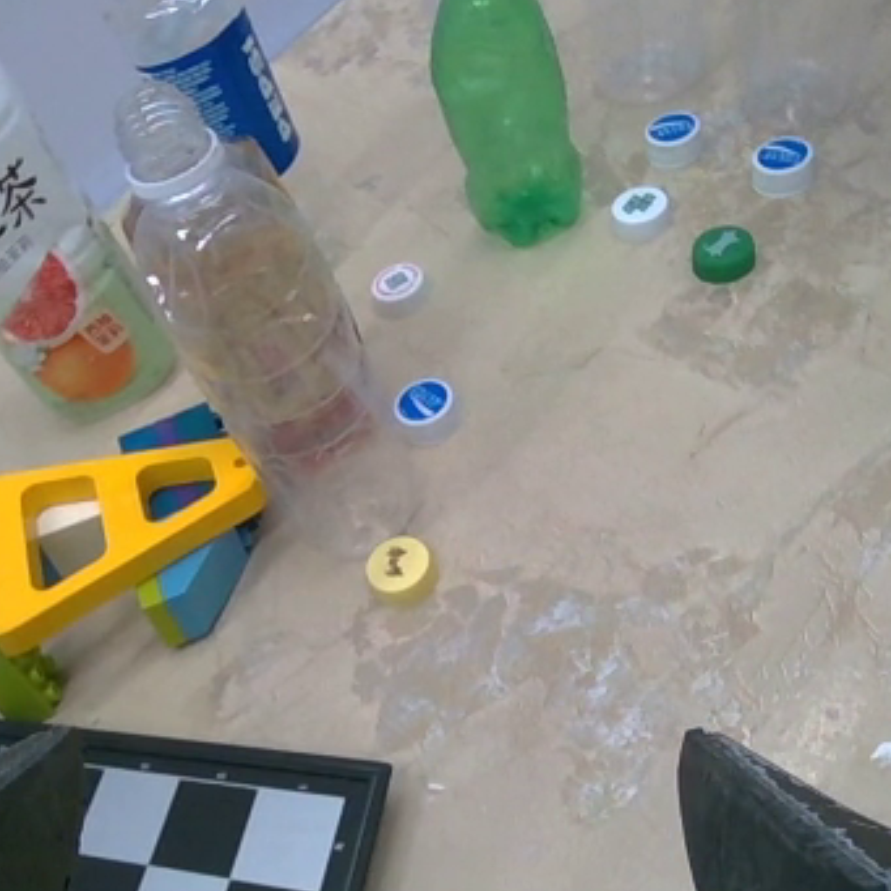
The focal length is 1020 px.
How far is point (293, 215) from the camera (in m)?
0.348
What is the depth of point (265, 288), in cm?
34.1
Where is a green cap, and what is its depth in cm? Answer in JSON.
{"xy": [722, 254], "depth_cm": 48.8}
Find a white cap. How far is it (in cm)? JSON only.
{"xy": [779, 163], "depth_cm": 51.2}
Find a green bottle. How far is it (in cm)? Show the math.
Pixel: (497, 71)
Opposite edges: (443, 108), (561, 74)
Size in the image = sqrt((561 - 443)^2 + (108 - 74)^2) = 123 px
Real size: about 5.8 cm
Depth = focal length * real size / size in the image = 1020 * 5.8 / 123 = 48.1 cm
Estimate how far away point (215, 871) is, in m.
0.372
